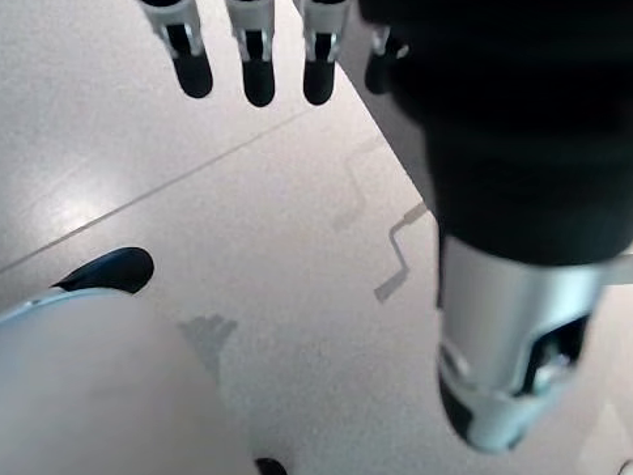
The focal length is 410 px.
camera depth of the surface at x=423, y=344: 74 centimetres
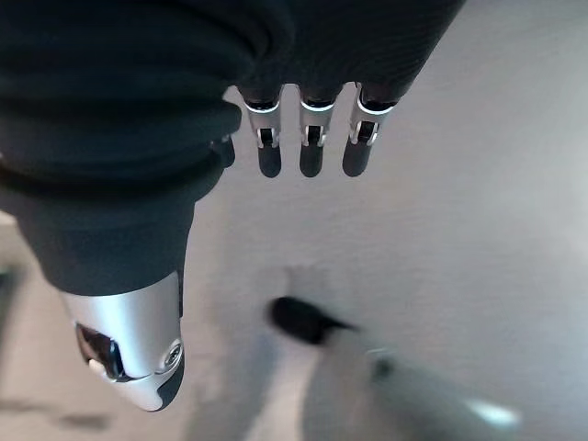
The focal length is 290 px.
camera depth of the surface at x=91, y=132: 6 centimetres
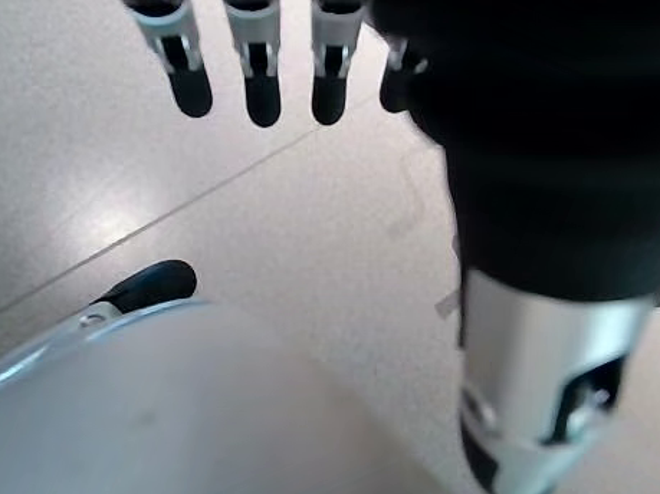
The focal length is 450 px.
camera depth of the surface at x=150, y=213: 62 centimetres
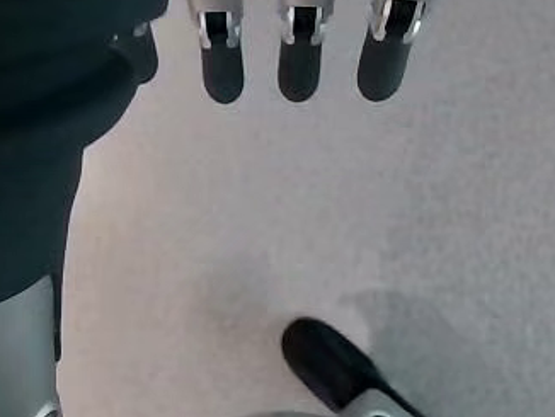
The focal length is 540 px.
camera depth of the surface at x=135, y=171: 70 centimetres
